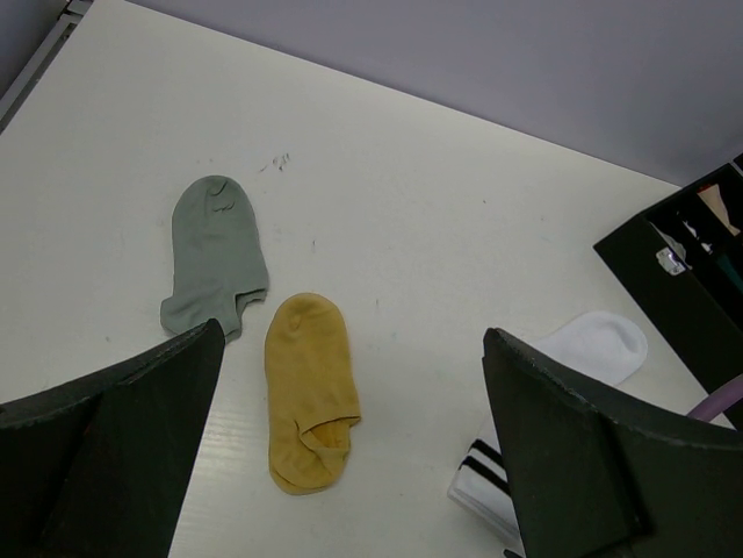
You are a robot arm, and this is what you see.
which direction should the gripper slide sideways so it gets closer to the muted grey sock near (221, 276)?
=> left
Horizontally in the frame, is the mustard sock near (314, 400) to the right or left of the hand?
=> left
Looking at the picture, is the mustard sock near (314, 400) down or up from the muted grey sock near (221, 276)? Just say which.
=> down
